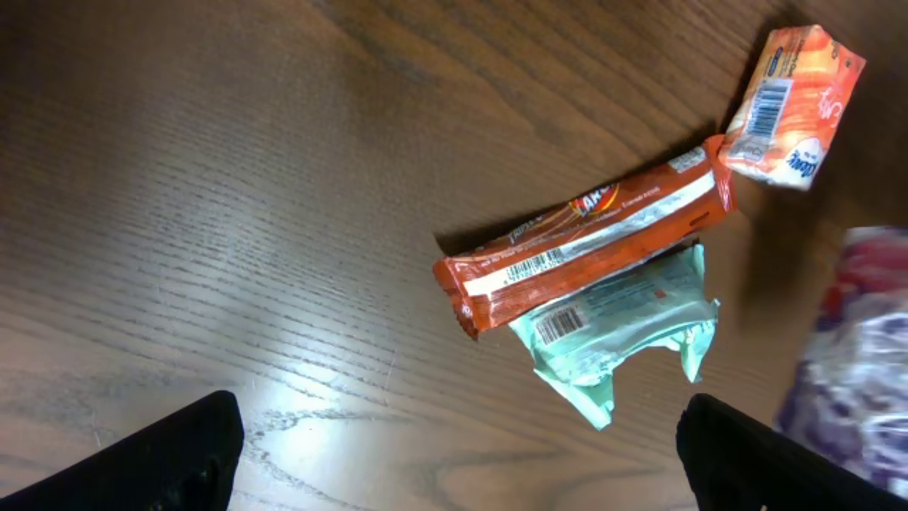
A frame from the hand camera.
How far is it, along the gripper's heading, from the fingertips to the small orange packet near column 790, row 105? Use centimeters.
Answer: 17
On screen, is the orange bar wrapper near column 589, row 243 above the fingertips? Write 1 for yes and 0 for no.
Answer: 1
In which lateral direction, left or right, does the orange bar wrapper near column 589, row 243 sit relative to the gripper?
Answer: right
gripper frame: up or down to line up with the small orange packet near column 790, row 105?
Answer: up
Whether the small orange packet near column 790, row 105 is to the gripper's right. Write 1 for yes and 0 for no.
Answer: 1
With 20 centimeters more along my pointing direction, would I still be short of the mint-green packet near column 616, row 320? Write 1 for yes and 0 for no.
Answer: 0
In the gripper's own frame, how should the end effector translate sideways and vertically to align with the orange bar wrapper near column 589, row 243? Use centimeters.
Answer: 7 to the right; 3 down
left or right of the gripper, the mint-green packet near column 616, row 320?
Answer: right
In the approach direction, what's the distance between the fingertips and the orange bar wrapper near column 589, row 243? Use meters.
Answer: 0.15
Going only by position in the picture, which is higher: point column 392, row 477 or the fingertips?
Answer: the fingertips
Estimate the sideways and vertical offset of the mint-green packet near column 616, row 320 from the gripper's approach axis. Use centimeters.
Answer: 8 to the right; 6 down
